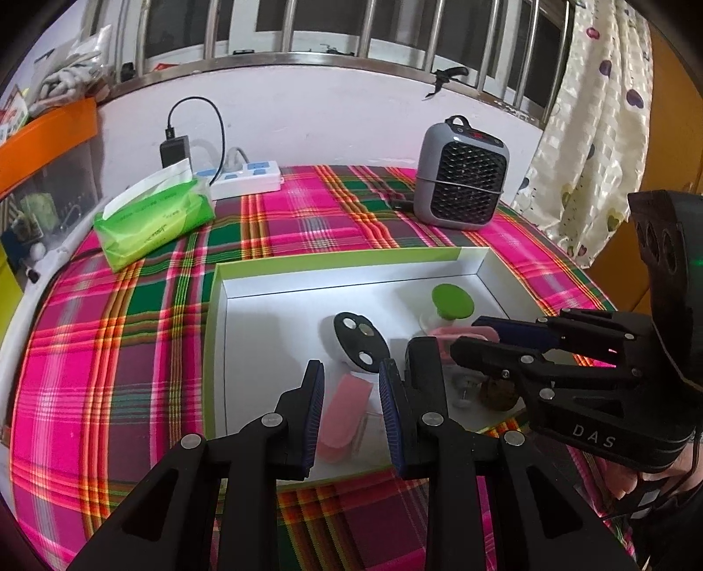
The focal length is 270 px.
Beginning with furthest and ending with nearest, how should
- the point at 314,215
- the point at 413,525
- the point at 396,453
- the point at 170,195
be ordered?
the point at 314,215 > the point at 170,195 > the point at 413,525 > the point at 396,453

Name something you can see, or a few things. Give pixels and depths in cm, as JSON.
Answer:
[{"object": "pink case", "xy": [345, 415], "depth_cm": 12.2}, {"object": "white power strip", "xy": [246, 176], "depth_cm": 32.6}, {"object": "green-capped white bottle", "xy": [453, 301], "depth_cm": 18.2}, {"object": "green tissue pack", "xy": [154, 220], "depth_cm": 21.9}, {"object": "black magnetic mount", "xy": [358, 343], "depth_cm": 15.9}, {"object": "brown ball", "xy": [499, 393], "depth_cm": 14.1}]

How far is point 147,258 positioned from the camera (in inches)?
8.77

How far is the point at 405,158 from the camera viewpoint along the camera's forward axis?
1.674ft

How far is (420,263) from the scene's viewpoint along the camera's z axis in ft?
0.739

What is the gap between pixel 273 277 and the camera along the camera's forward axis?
19.5cm

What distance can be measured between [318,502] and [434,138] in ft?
1.100

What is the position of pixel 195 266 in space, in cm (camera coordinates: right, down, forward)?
(-14.5, -3.0, 22.1)

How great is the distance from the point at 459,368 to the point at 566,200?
71.3cm

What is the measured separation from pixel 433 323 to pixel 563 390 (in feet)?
0.371

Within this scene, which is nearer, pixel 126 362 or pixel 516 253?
pixel 126 362

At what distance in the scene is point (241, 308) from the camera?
0.191 metres

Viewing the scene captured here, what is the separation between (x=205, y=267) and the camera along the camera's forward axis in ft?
0.727

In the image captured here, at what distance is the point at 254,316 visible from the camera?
18.8 cm

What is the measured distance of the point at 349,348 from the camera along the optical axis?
0.153 metres

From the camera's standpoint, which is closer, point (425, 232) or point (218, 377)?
point (218, 377)

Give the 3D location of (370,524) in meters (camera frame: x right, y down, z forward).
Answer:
(0.010, 0.116, 0.103)

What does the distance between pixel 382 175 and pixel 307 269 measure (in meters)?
0.337
